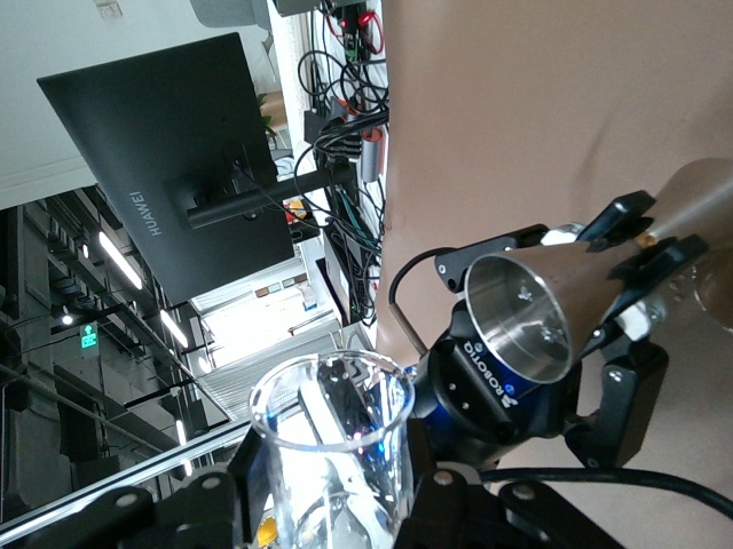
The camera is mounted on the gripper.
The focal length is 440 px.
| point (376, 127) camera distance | 65.4 centimeters |
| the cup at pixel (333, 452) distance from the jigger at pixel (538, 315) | 10.4 centimeters |
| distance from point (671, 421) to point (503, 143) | 25.7 centimeters |
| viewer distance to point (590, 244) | 18.5 centimeters |
